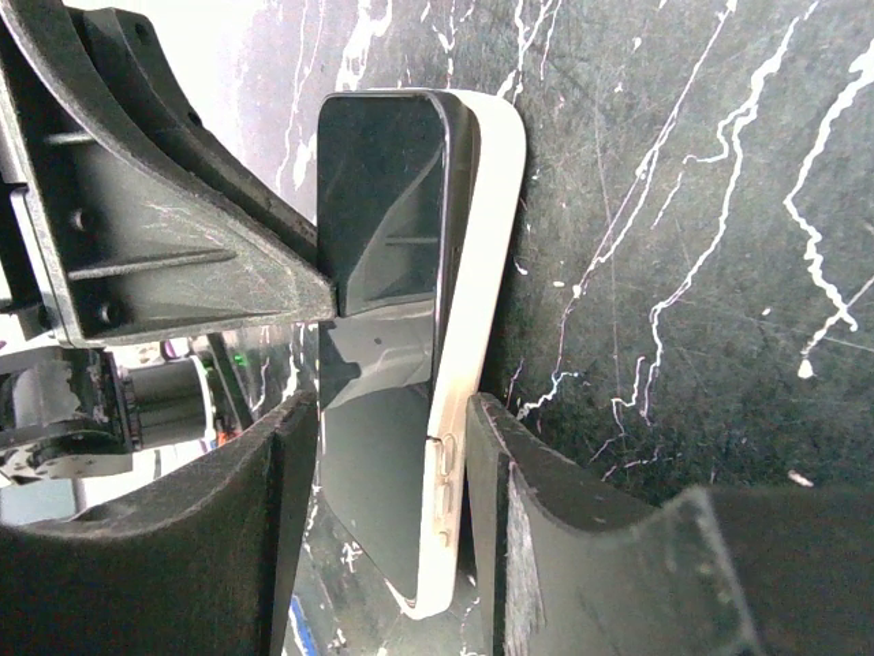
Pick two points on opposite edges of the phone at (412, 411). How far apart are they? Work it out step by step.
Physical span ~ 14.3 cm
Edge pixels: (407, 614), (422, 90)
Span in the image = sqrt((422 - 407)**2 + (614 - 90)**2) = 524 px
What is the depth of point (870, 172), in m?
0.08
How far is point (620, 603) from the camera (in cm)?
4.8
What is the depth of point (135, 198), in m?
0.17
